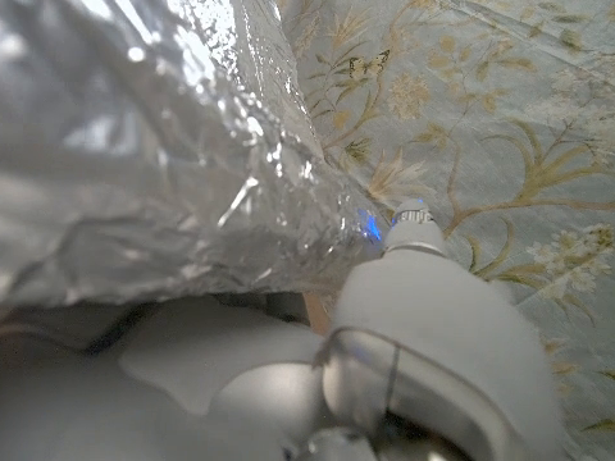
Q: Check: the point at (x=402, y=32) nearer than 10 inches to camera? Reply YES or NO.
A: NO
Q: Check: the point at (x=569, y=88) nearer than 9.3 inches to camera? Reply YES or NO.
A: NO
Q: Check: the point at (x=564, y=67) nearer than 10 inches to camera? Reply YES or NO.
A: NO
